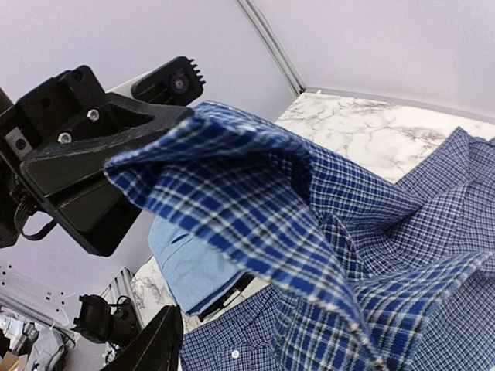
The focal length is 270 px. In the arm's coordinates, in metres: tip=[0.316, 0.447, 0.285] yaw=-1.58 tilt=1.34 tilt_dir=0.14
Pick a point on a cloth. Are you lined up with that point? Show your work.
Cloth: at (413, 258)
Going straight down, the gripper lands at: (362, 365)
Error right in the picture ~ 0.096 m
Error up in the picture ~ 0.103 m
Picture right, in the arm's axes = (cos(yaw), sin(yaw)) = (cos(-1.58), sin(-1.58)) = (-0.009, -1.000)
Picture up, in the arm's axes = (-sin(yaw), cos(yaw)) = (1.000, -0.009)
Move = error right * picture right + error up * picture up = 0.096 * (-0.009, -1.000) + 0.103 * (1.000, -0.009) = (0.102, -0.097) m
Target = tip + move = (0.316, 0.447) + (0.102, -0.097) = (0.418, 0.350) m
Length of the move = sqrt(0.102**2 + (-0.097)**2) = 0.141 m
Lined up (within 0.02 m)? 0.141 >= 0.02, so no
